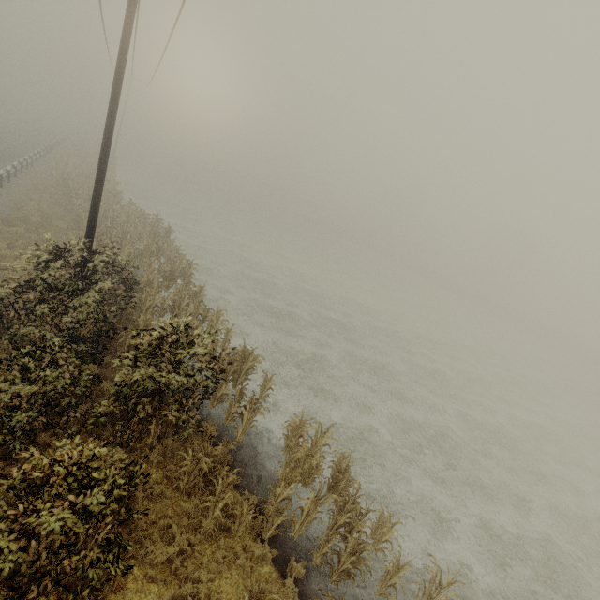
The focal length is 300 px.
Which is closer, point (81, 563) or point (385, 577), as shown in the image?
point (81, 563)

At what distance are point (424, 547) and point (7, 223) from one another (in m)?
23.9

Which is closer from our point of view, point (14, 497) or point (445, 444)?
point (14, 497)

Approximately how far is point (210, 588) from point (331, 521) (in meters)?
3.27

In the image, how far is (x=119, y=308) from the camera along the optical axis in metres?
11.3

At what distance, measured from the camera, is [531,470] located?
48.7 feet

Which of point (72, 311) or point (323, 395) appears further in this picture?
point (323, 395)

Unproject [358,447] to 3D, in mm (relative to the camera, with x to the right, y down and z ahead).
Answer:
(2296, 5787, 11758)

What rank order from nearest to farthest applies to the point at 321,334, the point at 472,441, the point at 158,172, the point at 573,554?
the point at 573,554 → the point at 472,441 → the point at 321,334 → the point at 158,172

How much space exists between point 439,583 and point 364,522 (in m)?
1.90

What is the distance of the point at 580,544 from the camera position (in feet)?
38.1

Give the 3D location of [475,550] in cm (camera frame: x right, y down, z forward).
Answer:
(563, 803, 960)

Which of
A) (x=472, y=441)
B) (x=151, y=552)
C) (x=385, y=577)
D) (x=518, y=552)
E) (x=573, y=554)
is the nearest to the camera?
(x=151, y=552)

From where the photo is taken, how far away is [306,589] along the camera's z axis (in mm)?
6891

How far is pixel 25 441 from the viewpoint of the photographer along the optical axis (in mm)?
7152

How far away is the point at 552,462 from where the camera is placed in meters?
16.3
